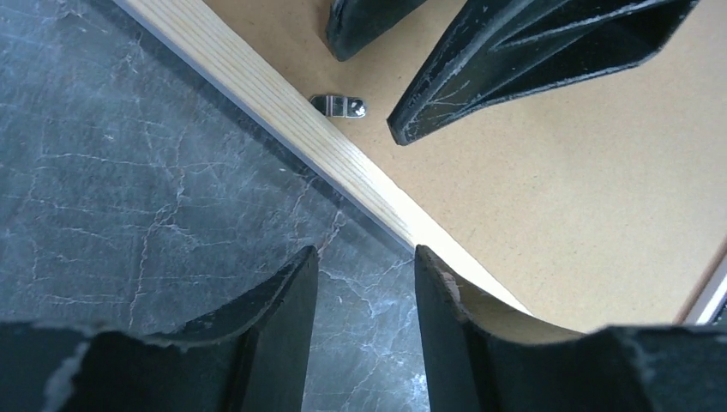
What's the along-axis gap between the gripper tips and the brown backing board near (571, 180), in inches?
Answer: About 2 inches
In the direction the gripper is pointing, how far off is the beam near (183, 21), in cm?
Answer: About 3 centimetres
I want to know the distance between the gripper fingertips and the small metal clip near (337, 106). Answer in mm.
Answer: About 58 millimetres
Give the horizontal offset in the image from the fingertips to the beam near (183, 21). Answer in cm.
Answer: Left by 5 centimetres
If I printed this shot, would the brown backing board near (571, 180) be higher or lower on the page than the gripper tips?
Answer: Higher
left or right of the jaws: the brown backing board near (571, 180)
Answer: Right
